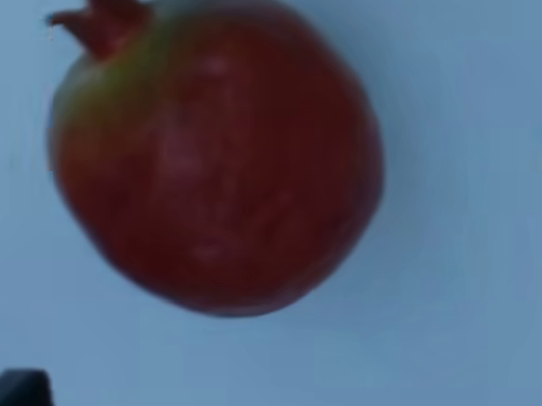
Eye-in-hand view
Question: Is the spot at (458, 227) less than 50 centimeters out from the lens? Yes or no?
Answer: yes

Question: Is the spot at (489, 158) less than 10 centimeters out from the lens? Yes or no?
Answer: no

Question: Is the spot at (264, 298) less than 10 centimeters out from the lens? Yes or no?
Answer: no

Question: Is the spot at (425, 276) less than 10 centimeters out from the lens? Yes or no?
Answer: no

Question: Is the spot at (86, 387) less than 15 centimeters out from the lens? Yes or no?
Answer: no

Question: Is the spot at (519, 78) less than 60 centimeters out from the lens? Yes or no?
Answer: yes

